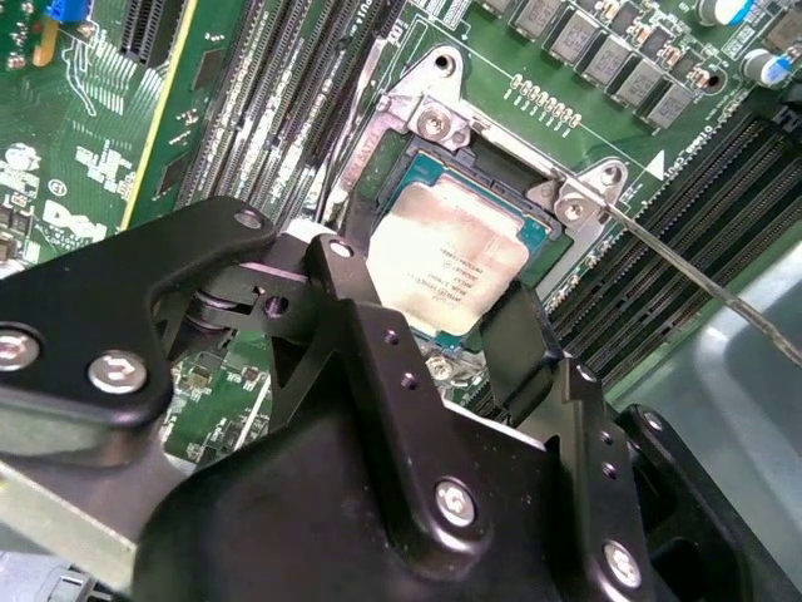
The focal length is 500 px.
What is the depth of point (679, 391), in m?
0.166
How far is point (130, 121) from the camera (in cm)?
13.8
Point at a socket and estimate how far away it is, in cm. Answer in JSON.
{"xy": [426, 110], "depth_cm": 12.9}
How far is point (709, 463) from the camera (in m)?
0.146
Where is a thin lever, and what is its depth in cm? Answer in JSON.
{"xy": [702, 277], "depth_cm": 15.0}
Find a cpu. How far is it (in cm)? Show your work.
Position in the image: (451, 258)
Edges: (383, 217), (505, 288)
Size in pixels = sqrt((505 - 383)^2 + (288 - 217)^2) = 141 px
True size ≈ 4.4 cm
Distance = focal length * true size / size in pixels = 500 * 4.4 / 141 = 15.6 cm
